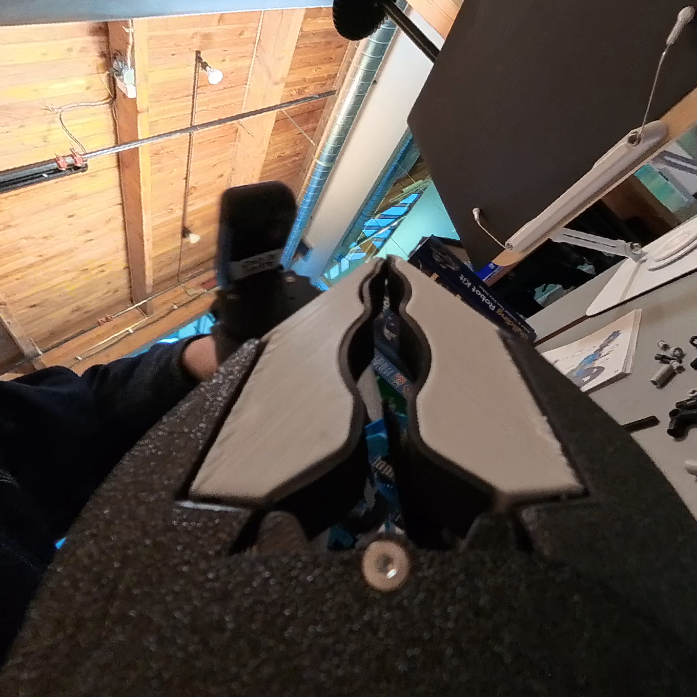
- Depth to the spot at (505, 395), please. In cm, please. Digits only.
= 7.9
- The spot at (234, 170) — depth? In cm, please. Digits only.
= 466.8
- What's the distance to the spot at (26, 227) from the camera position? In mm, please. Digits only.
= 3551
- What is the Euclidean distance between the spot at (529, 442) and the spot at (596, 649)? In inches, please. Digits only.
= 1.2
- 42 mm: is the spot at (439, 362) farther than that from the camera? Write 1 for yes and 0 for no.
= 1
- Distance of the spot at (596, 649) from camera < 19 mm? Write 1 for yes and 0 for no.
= 0
